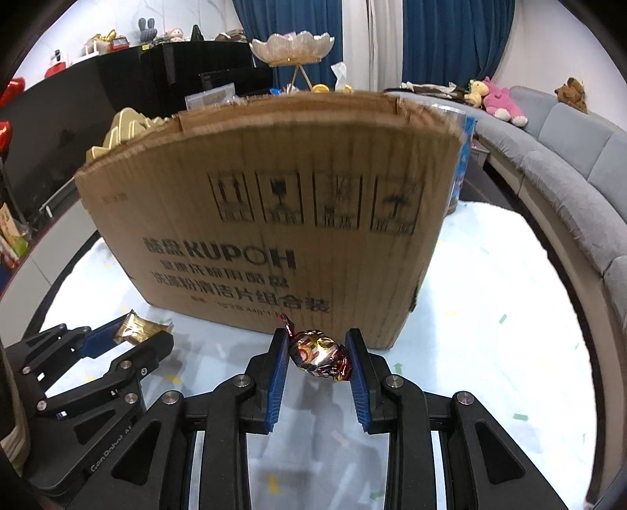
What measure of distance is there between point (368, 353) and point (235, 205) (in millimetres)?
80

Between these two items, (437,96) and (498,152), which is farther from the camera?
(437,96)

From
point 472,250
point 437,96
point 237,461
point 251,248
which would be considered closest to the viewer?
point 237,461

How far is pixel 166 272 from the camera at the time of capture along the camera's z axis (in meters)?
0.14

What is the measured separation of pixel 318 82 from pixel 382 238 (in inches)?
99.61

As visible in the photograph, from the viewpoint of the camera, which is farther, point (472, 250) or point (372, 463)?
point (472, 250)

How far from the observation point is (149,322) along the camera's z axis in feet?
0.43

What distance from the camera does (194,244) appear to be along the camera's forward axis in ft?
0.36

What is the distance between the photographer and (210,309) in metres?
0.16

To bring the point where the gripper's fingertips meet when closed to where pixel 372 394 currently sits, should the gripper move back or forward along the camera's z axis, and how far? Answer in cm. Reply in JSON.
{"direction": "back", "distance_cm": 5.9}

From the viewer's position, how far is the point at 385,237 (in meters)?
0.09

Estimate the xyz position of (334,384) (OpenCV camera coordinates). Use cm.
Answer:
(1.2, 7.7, 15.1)

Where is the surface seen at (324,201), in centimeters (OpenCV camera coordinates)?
(0.3, -2.3, 8.0)

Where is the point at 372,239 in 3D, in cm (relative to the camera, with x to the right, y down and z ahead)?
(2.0, -1.1, 8.7)

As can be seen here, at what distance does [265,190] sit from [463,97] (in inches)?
93.75

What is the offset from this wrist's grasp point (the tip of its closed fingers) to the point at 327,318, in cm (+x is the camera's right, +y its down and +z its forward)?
(0.5, -0.9, 0.4)

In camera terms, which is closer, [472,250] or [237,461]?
[237,461]

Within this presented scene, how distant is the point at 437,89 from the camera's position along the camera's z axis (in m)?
1.35

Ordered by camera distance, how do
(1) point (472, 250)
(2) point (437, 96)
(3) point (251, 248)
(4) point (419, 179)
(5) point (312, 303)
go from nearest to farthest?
(4) point (419, 179) < (3) point (251, 248) < (5) point (312, 303) < (1) point (472, 250) < (2) point (437, 96)

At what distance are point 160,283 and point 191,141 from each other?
0.12m

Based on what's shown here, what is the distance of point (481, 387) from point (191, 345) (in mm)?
229

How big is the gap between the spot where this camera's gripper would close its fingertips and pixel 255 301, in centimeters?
4.2

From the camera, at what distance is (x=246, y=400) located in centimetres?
7.0

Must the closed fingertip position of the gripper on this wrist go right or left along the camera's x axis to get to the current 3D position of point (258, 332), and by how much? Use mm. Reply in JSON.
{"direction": "left", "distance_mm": 46}

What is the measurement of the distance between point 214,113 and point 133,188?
0.490ft

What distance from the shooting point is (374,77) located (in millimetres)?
1728

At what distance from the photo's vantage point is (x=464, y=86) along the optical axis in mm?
1553
